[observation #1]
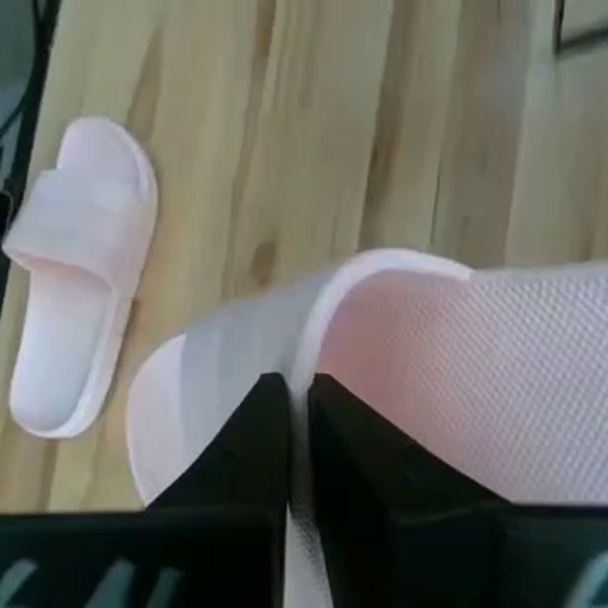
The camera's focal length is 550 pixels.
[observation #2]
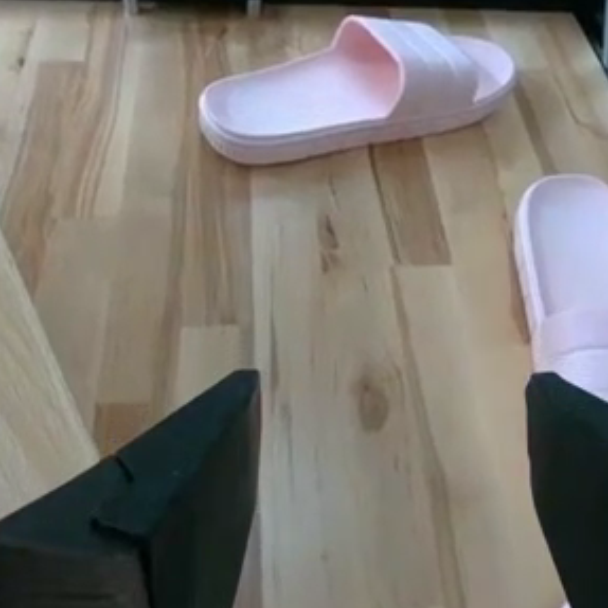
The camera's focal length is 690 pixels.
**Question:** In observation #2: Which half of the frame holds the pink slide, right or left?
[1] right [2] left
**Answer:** [1] right

